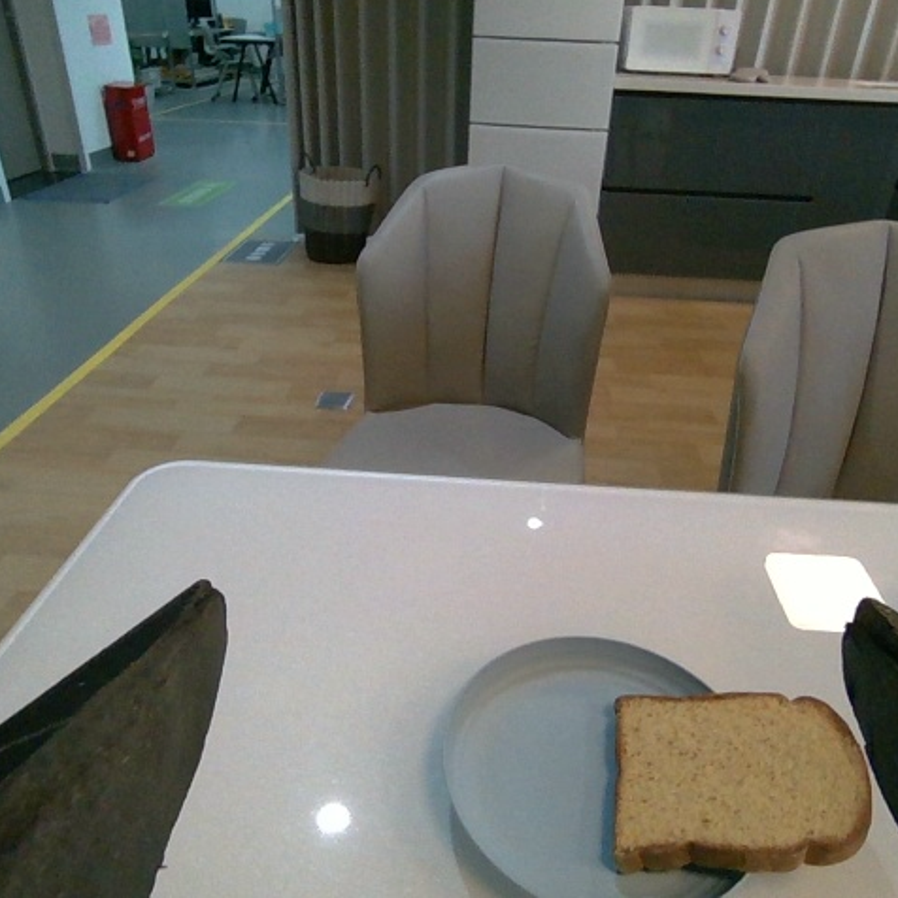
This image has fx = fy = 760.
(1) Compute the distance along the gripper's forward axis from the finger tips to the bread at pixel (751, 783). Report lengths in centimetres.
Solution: 21 centimetres or so.
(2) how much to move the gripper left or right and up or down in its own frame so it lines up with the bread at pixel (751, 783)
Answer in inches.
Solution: It's 6 inches right and 13 inches down in the gripper's frame.
